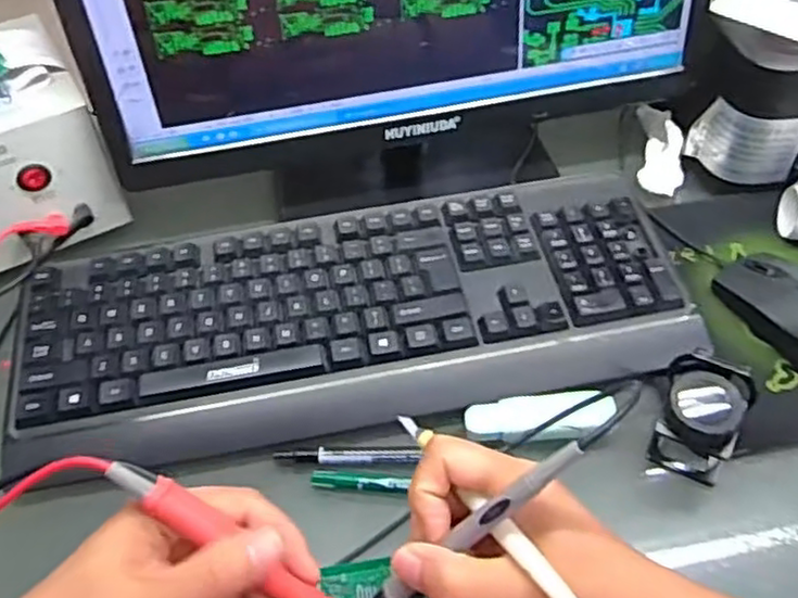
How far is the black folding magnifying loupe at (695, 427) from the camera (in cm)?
41.5
